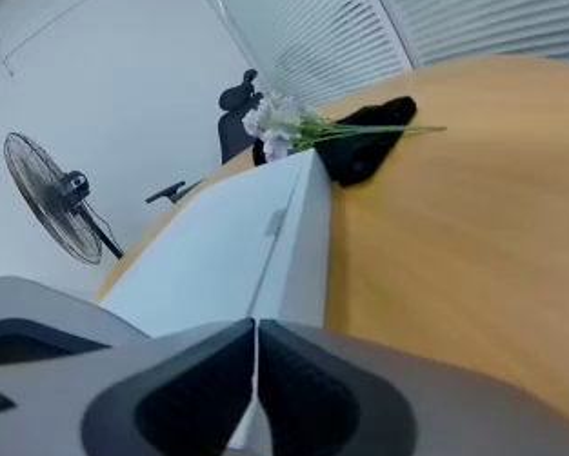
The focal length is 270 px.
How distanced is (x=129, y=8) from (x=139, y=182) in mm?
1189

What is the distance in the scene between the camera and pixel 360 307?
0.196m

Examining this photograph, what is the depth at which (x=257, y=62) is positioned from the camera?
1449mm

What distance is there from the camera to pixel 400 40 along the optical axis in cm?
61.4

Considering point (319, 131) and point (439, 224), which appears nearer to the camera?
point (439, 224)

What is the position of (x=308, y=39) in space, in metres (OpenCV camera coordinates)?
(0.106, -0.749, 0.932)

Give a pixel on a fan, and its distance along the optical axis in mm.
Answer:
(49, 197), 1083 mm

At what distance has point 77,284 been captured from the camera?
66.83 inches

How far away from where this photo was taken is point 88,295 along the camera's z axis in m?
1.749

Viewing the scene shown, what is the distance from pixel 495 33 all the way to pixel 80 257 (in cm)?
185.9

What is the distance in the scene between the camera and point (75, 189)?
3.732 feet

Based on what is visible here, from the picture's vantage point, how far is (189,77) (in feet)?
4.964

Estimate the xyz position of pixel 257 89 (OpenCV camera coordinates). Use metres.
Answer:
(-0.164, -0.861, 1.559)

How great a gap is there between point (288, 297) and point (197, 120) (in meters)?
1.723

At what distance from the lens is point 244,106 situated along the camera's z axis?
1.325 meters

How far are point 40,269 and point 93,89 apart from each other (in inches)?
52.93

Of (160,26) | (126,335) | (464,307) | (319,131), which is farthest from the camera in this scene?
(160,26)

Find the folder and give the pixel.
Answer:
(224, 237)

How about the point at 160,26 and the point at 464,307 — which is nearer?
the point at 464,307
